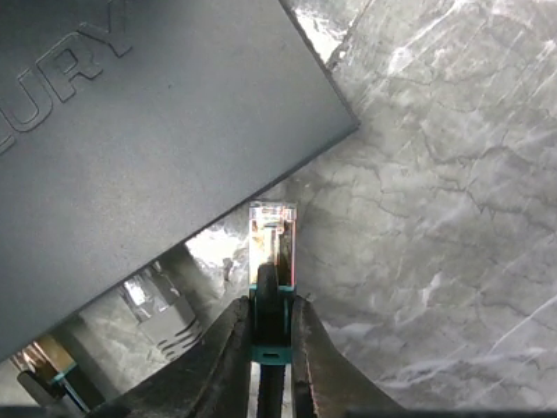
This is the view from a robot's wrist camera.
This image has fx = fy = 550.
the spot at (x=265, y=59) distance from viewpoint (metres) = 0.129
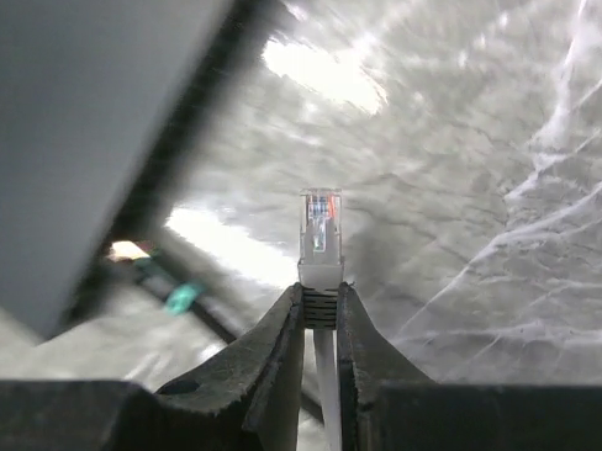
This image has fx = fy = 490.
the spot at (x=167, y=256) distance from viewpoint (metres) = 0.189
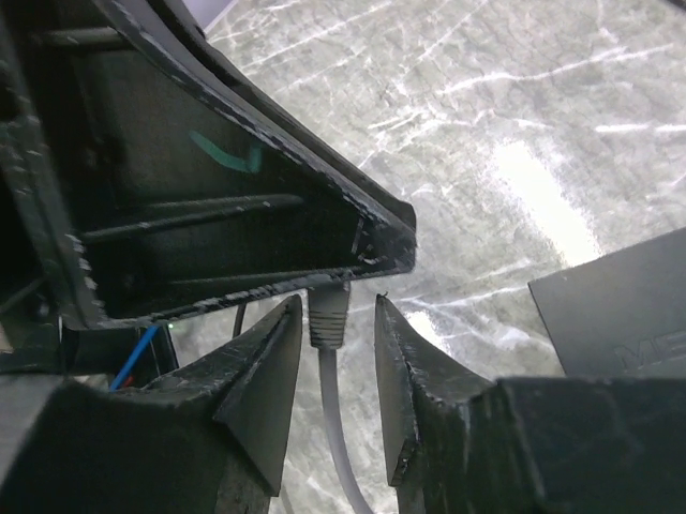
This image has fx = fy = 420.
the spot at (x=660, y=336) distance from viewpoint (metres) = 0.194
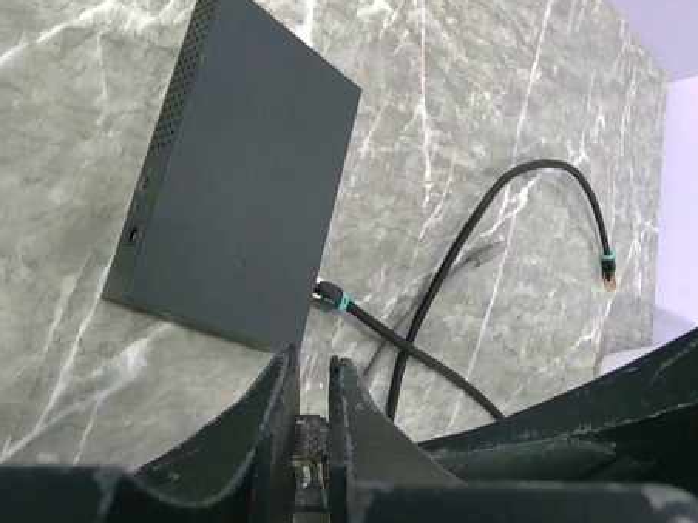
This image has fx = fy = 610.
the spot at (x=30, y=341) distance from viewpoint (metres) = 0.243
